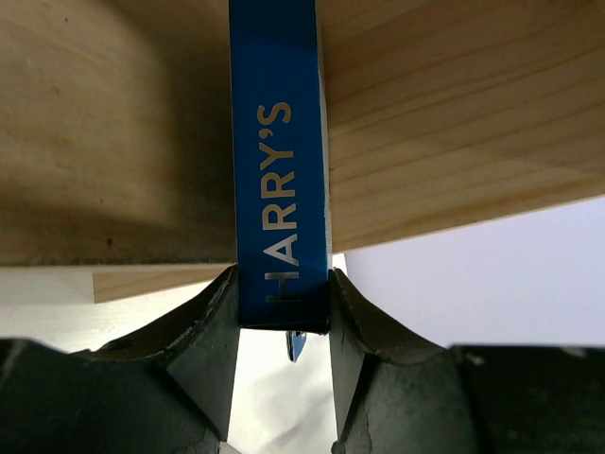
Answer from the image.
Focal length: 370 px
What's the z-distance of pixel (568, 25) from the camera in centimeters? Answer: 19.3
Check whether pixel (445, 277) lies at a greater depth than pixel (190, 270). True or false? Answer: True.
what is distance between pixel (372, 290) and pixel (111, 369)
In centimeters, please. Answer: 97.7
